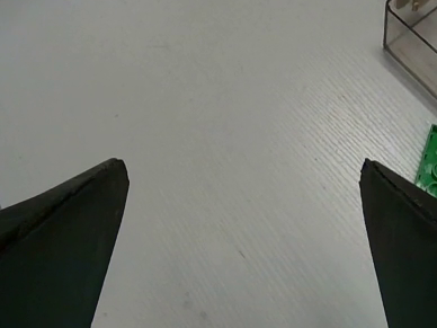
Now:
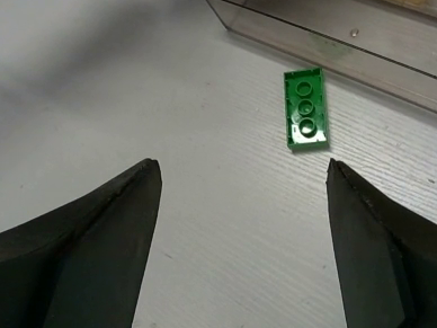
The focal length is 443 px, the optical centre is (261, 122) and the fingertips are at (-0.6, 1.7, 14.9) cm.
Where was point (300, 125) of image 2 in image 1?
[429, 187]
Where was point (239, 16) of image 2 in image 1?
[402, 38]
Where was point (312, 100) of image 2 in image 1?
out of view
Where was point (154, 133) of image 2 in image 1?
[267, 119]
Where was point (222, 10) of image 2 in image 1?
[392, 28]
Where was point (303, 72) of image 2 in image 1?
out of view
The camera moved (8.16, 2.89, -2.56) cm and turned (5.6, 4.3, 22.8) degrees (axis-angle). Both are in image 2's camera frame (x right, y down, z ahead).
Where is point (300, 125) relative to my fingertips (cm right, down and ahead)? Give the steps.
In image 1: (429, 187)
Lens distortion: small
Without the rotation = (429, 187) rotated by (-5.6, -4.3, -22.8) degrees = (415, 165)
Disparity in x = 415 - 300 = 115 px
Pixels from centre = 415 - 261 = 154 px
Depth = (focal length × move right - pixels from centre × move ahead) / disparity = (443 × 8.16 - 154 × (-2.56)) / 115 = (3614.88 - (-394.24)) / 115 = 4009.12 / 115 = 34.9 cm
Right of the camera = (x - centre x) × depth / focal length = (300 - 261) × 34.9 / 443 = 3.1 cm
Down from the camera = (y - centre y) × depth / focal length = (125 - 122) × 34.9 / 443 = 0.2 cm
Offset = (right, down, depth) - fingertips = (3.1, 0.2, 34.9) - (-0.6, 1.7, 14.9) = (3.7, -1.5, 20.0) cm
Between the fingers? no
